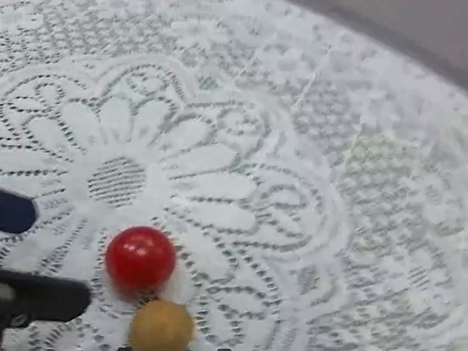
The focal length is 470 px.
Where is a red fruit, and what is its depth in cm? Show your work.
Location: (138, 254)
Endpoints: (105, 263), (174, 256)
Apparent size = √((174 − 105)² + (263 − 256)²) = 69 px
Real size ≈ 3.1 cm
Distance = focal length × real size ÷ apparent size = 470 × 3.1 ÷ 69 = 21.1 cm
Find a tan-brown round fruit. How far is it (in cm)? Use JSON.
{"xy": [163, 325], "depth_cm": 18.9}
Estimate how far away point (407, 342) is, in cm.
22.2
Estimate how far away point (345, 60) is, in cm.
36.1
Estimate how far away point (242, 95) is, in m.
0.312
